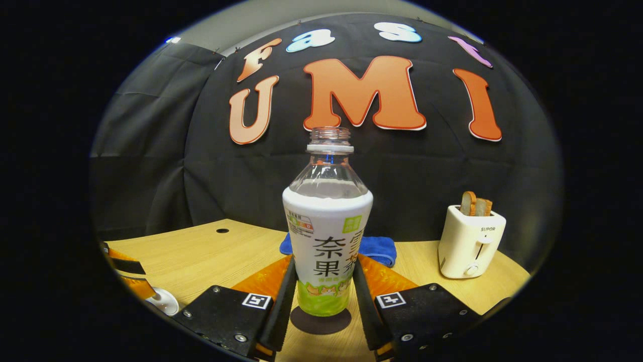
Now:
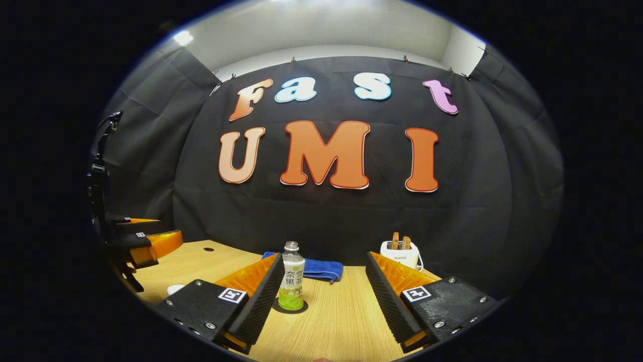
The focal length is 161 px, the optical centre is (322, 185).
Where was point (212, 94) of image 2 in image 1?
[217, 67]
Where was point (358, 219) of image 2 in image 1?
[417, 174]
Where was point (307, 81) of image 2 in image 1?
[321, 32]
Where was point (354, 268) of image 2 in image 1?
[408, 245]
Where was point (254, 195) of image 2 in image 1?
[272, 153]
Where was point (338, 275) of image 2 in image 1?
[392, 259]
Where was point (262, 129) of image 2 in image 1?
[275, 78]
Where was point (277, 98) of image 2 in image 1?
[289, 49]
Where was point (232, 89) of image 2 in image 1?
[237, 58]
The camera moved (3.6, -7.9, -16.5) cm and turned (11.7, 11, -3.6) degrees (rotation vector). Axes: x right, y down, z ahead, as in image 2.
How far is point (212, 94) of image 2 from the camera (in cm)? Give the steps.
In image 1: (217, 67)
Lens distortion: too large to triangulate
Depth ≈ 90.3 cm
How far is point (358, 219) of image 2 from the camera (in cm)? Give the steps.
In image 1: (417, 174)
Lens distortion: too large to triangulate
Depth ≈ 55.3 cm
